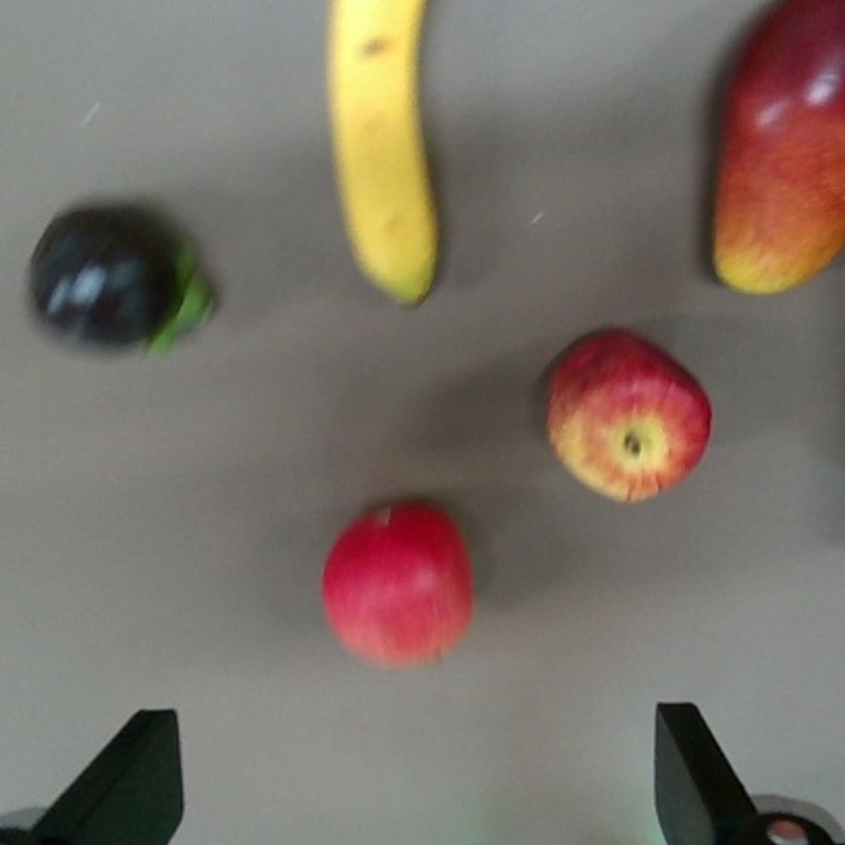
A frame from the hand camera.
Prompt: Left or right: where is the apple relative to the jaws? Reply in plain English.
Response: From what I can see, right.

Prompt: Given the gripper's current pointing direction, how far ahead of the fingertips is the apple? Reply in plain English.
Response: Something like 181 mm.

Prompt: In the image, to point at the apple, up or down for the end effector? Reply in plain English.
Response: Up.

